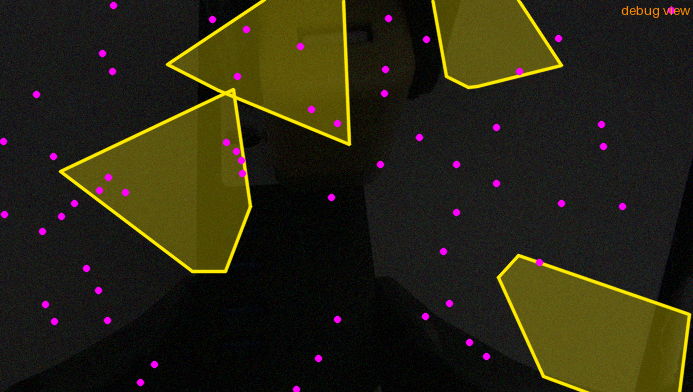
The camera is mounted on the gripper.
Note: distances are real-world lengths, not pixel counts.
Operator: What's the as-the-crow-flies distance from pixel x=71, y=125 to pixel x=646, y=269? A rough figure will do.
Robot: 224 mm.
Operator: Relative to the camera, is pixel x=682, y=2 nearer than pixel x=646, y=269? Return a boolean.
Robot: False
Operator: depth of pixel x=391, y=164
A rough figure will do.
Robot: 196 mm.
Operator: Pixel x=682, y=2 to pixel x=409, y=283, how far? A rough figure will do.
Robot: 214 mm.
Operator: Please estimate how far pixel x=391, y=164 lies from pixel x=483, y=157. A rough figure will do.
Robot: 37 mm.
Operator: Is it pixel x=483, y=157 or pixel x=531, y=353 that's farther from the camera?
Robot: Pixel x=483, y=157.
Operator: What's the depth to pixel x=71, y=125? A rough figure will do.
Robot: 194 mm.
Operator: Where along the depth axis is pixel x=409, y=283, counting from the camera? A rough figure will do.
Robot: 170 mm.
